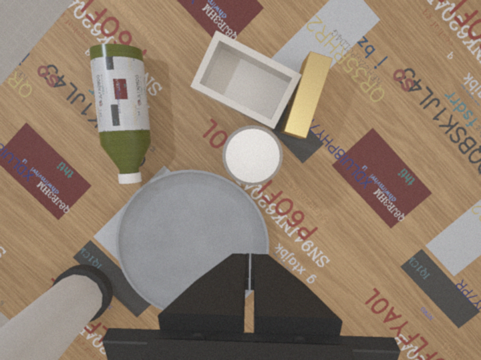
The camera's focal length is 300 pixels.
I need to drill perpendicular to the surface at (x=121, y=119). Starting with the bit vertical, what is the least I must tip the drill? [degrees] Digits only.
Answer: 18
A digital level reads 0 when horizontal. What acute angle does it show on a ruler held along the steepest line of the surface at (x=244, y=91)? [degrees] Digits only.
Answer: 0
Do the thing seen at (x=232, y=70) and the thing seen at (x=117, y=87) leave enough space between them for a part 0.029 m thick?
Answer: yes
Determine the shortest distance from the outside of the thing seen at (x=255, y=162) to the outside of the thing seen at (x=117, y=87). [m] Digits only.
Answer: 0.108
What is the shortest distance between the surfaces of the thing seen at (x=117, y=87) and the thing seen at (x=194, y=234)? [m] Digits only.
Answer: 0.008
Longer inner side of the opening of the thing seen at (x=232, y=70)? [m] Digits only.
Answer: 0.104
